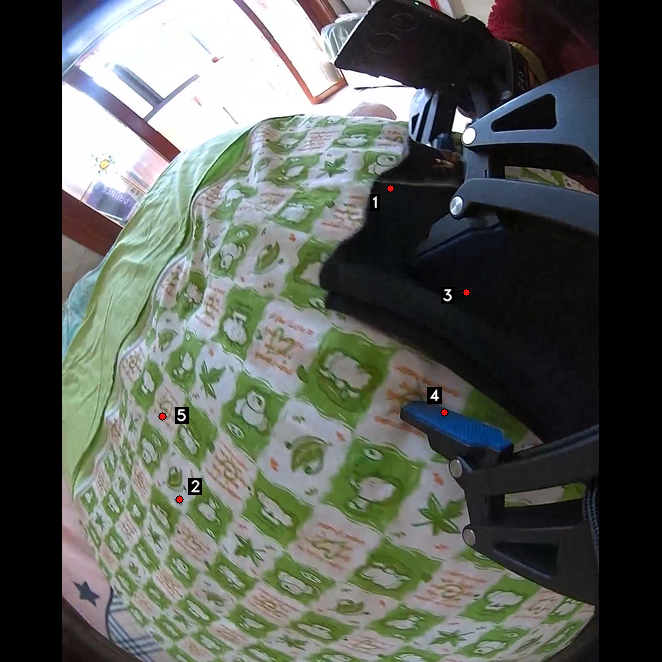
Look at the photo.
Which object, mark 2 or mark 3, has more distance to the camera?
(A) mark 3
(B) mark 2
(B) mark 2
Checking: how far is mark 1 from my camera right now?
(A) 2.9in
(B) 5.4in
(B) 5.4in
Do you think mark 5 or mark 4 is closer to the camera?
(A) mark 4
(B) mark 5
(A) mark 4
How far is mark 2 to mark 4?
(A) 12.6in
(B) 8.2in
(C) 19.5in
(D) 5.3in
(B) 8.2in
